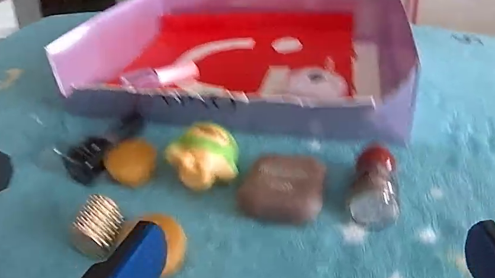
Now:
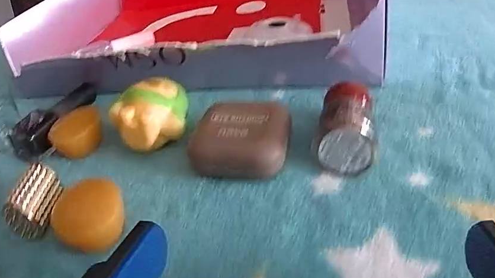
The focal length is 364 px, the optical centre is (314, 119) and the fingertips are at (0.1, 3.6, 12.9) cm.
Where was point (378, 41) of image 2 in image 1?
[406, 108]
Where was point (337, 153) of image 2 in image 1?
[365, 210]
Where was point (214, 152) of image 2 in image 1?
[264, 201]
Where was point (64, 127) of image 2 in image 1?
[119, 156]
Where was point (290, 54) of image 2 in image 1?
[328, 113]
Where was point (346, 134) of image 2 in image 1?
[374, 196]
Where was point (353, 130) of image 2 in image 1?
[380, 193]
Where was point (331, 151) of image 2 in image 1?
[360, 208]
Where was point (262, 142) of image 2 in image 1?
[304, 196]
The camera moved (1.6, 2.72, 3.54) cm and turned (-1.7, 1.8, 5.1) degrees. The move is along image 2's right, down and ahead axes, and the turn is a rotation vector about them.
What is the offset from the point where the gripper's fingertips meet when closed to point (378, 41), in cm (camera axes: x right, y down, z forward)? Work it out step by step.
Same point in image 1: (406, 108)
Lens distortion: small
Corrected for the turn = (406, 108) rotated by (1.7, -1.8, -5.1) degrees = (392, 90)
Disparity in y = 90 − 41 = 49 px
Pixels from centre = 90 − 119 = -29 px
Depth = (focal length × move down − pixels from centre × move ahead) ÷ disparity = (364 × 2.72 − (-29) × 3.54) ÷ 49 = (990.08 − (-102.66)) ÷ 49 = 1092.74 ÷ 49 = 22.3 cm
Right of the camera ≈ 4.0 cm
Down from the camera ≈ -5.0 cm
Offset = (right, down, depth) − fingertips = (4.0, -5.0, 22.3) − (0.1, 3.6, 12.9) = (3.9, -8.6, 9.4) cm
Would closing now pinch that exact spot? no
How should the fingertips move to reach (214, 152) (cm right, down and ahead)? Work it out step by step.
Same point in image 1: (264, 201)
Lens distortion: small
Corrected for the turn = (264, 201) rotated by (1.7, -1.8, -5.1) degrees = (260, 195)
Disparity in x = 260 − 214 = 46 px
Pixels from centre = 260 − 314 = -54 px
Depth = (focal length × move right − pixels from centre × move ahead) ÷ disparity = (364 × 1.6 − (-54) × 3.54) ÷ 46 = (582.4 − (-191.16)) ÷ 46 = 773.56 ÷ 46 = 16.8 cm
Right of the camera ≈ -4.8 cm
Down from the camera ≈ 1.5 cm
Offset = (right, down, depth) − fingertips = (-4.8, 1.5, 16.8) − (0.1, 3.6, 12.9) = (-4.9, -2.1, 3.9) cm
Would closing now pinch that exact spot? no
